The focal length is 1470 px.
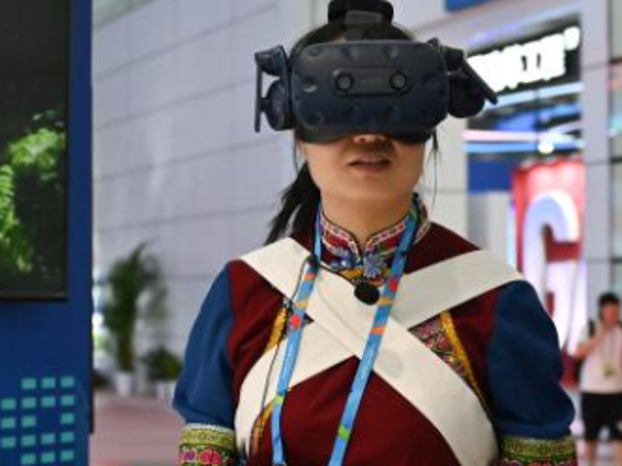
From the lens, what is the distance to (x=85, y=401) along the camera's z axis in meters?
4.59

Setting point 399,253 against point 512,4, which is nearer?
point 399,253

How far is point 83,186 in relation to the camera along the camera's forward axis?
4.51 metres

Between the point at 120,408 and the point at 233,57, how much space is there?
513cm

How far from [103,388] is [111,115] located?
4.63m

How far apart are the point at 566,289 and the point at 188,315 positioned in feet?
21.1

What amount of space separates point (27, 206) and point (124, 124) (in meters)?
20.1

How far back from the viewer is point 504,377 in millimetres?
1932

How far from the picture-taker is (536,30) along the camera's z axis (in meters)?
15.2

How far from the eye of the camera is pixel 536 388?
195 centimetres

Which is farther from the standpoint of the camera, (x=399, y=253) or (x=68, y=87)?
(x=68, y=87)

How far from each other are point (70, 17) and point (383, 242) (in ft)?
8.56

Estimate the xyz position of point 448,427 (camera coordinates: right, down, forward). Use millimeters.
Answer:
(174, 248, 1891)

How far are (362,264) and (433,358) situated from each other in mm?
176

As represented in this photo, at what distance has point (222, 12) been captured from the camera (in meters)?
20.6

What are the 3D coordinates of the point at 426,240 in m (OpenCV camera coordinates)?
(0.16, 0.01, 2.04)

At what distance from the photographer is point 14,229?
13.8 feet

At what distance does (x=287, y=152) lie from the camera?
18773 millimetres

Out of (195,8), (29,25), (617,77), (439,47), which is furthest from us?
(195,8)

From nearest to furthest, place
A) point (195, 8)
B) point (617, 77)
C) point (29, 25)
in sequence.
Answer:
point (29, 25) < point (617, 77) < point (195, 8)

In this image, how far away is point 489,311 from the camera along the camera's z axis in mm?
1961

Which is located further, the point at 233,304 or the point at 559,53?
the point at 559,53

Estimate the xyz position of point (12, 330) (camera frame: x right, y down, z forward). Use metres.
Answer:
(-0.89, 0.29, 4.31)
